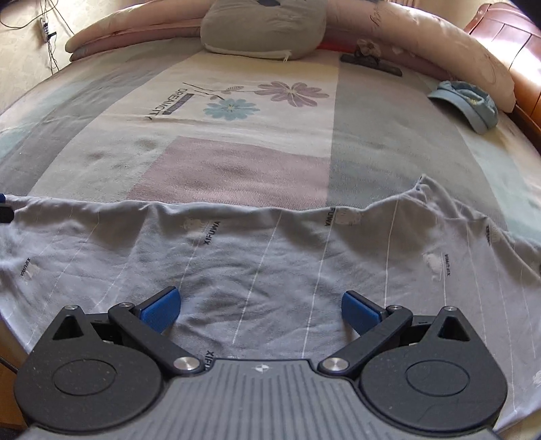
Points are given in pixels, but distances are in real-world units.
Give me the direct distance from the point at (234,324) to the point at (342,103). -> 33.7 cm
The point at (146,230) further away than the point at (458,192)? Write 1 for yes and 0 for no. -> 0
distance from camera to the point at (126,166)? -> 23.0 cm
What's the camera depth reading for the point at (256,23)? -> 42.7 cm
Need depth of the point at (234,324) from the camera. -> 14.1 cm
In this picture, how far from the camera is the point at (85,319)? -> 6.9 cm
